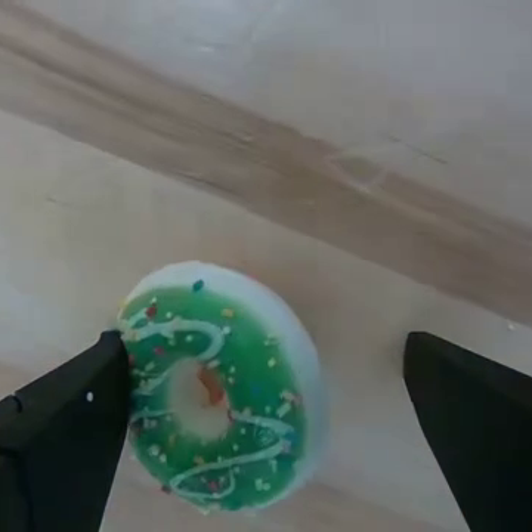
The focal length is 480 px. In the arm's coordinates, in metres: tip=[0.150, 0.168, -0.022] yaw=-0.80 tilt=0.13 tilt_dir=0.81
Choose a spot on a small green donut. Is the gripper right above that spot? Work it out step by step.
Small green donut: pixel (228, 392)
Where the gripper would land: (270, 349)
Offset right in the image ≈ -0.010 m
Offset up in the image ≈ 0.001 m
Image right, in the arm's axes = (cos(yaw), sin(yaw)) = (cos(-0.80), sin(-0.80)) = (0.697, -0.717)
Image up, in the arm's axes = (-sin(yaw), cos(yaw)) = (0.717, 0.697)
Move = offset right × image right + offset up × image up = -0.010 × (0.697, -0.717) + 0.001 × (0.717, 0.697) = (-0.006, 0.008) m
Goal = tip + move = (0.150, 0.168) + (-0.006, 0.008) = (0.144, 0.176) m
Length of the move = √((-0.006)² + 0.008²) = 0.010 m
Lined up (within 0.02 m)? 0.010 < 0.02, so yes
